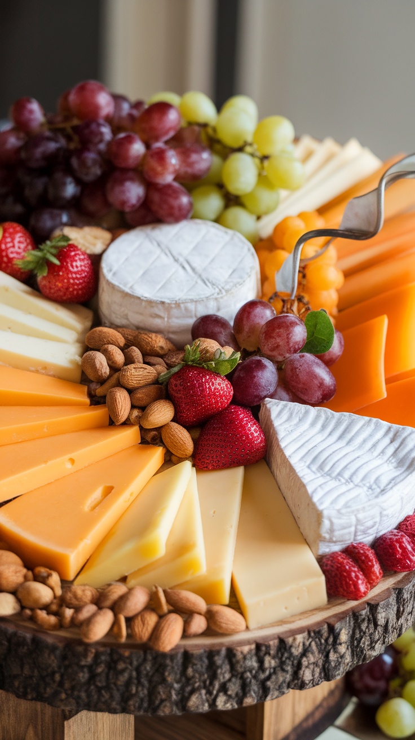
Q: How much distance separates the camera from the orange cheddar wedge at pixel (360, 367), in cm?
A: 57.5
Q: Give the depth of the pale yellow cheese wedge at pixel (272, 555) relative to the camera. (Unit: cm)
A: 47.8
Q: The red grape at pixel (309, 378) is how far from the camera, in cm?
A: 54.7
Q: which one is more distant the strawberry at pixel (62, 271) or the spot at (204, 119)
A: spot at (204, 119)
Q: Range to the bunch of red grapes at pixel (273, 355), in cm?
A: 55.2
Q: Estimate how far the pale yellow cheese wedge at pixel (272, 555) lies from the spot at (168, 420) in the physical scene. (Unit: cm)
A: 10.2
